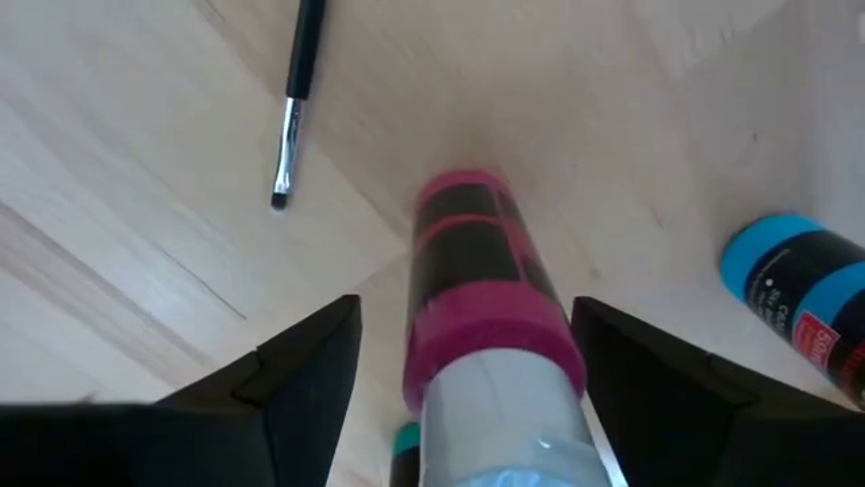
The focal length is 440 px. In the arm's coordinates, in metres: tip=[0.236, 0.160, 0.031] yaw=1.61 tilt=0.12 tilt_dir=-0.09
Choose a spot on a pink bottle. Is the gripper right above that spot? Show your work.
Pink bottle: pixel (473, 286)
Spot straight below the gripper: (463, 235)
Error right in the picture ≈ -0.002 m
Error up in the picture ≈ 0.023 m, ignoring height (the point only appears below the landing spot because of the viewpoint)
Picture right, in the arm's axes = (cos(yaw), sin(yaw)) = (cos(1.61), sin(1.61)) = (-0.039, 0.999)
Picture up, in the arm's axes = (-sin(yaw), cos(yaw)) = (-0.999, -0.039)
Move = error right · picture right + error up · picture up = -0.002 · (-0.039, 0.999) + 0.023 · (-0.999, -0.039) = (-0.023, -0.003) m
New position = tip + move = (0.236, 0.160) + (-0.023, -0.003) = (0.213, 0.157) m
Length of the move = √((-0.023)² + (-0.003)²) = 0.023 m
Lined up (within 0.02 m)? 0.023 ≥ 0.02, so no
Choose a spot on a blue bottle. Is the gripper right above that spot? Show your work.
Blue bottle: pixel (798, 298)
Spot straight below the gripper: (463, 235)
Error right in the picture ≈ 0.093 m
Error up in the picture ≈ -0.005 m
Picture right, in the arm's axes = (cos(yaw), sin(yaw)) = (cos(1.61), sin(1.61)) = (-0.039, 0.999)
Picture up, in the arm's axes = (-sin(yaw), cos(yaw)) = (-0.999, -0.039)
Move = error right · picture right + error up · picture up = 0.093 · (-0.039, 0.999) + (-0.005) · (-0.999, -0.039) = (0.001, 0.093) m
New position = tip + move = (0.236, 0.160) + (0.001, 0.093) = (0.237, 0.253) m
Length of the move = √(0.001² + 0.093²) = 0.093 m
Lined up (within 0.02 m)? 0.093 ≥ 0.02, so no
